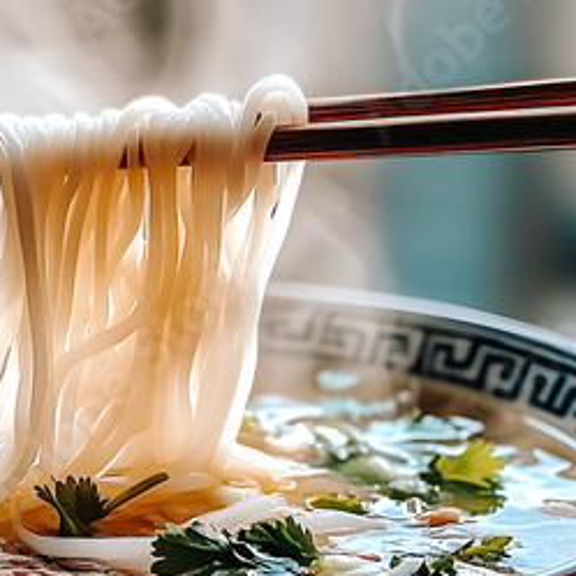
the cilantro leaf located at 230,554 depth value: 32.4 cm.
